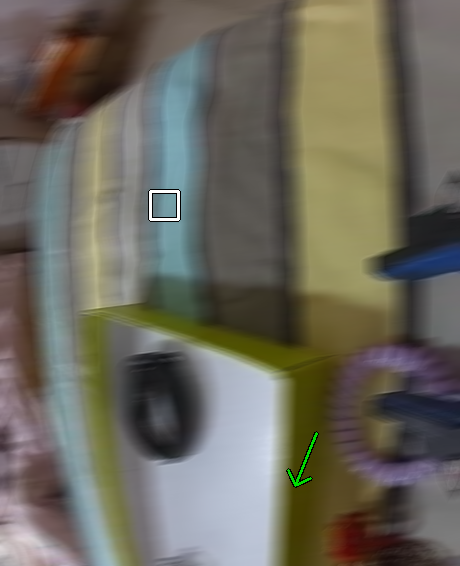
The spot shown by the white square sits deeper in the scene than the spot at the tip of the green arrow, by 86 mm.
